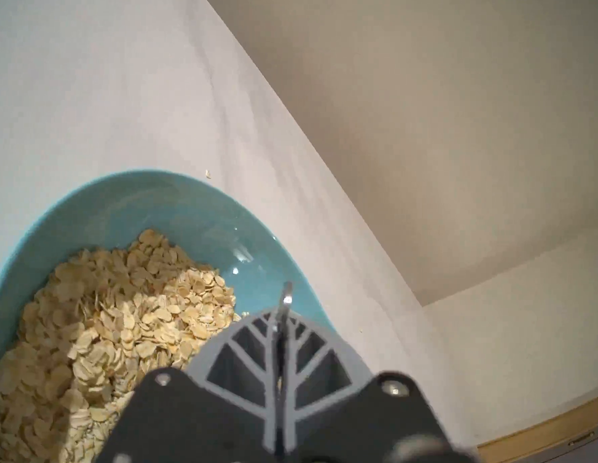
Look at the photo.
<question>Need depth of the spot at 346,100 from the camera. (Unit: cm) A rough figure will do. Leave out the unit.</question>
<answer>87</answer>
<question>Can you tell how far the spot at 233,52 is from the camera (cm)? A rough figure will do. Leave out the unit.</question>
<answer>57</answer>
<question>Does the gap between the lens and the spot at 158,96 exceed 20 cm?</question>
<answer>yes</answer>
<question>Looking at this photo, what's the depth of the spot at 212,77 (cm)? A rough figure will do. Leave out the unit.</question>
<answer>42</answer>
